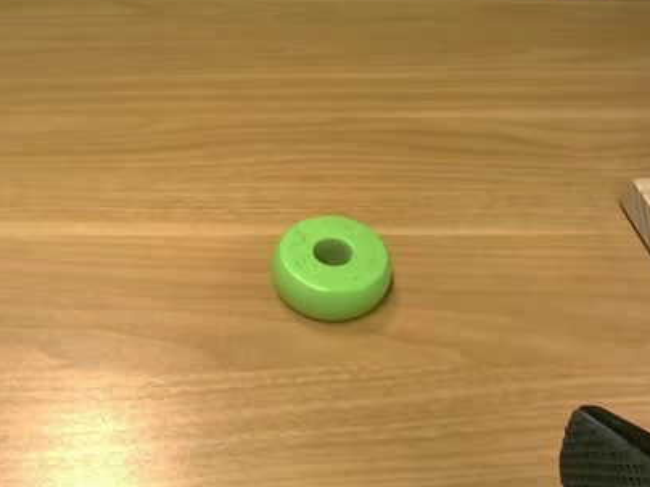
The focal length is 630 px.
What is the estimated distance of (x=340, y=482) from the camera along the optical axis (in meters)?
0.222

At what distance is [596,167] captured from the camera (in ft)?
1.230

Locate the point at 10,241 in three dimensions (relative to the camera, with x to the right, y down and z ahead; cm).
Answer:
(-15.3, -0.1, 29.2)

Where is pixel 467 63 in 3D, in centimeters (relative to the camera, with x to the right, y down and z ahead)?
(10.0, -12.8, 45.6)

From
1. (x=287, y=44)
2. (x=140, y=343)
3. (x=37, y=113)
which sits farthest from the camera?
(x=287, y=44)

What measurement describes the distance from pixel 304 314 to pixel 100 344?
8.7cm

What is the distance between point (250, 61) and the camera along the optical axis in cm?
43.8

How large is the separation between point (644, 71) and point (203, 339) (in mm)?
381

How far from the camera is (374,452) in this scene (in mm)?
231

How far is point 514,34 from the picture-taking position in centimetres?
49.6

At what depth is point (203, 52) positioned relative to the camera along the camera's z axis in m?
0.443

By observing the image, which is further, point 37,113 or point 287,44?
point 287,44

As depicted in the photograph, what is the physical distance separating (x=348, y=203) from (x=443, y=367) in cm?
10.6

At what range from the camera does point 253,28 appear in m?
0.476

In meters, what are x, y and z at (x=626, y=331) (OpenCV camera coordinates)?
(0.129, 0.038, 0.285)

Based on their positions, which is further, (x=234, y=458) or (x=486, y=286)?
(x=486, y=286)

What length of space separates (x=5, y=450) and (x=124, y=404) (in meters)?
0.045

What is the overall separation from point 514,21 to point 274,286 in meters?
0.347

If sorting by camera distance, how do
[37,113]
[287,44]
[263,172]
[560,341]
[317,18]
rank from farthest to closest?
[317,18] → [287,44] → [37,113] → [263,172] → [560,341]

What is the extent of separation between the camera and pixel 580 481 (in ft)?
0.271

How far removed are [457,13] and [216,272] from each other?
342mm

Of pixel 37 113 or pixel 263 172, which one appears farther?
pixel 37 113

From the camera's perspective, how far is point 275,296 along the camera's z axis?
0.282 m
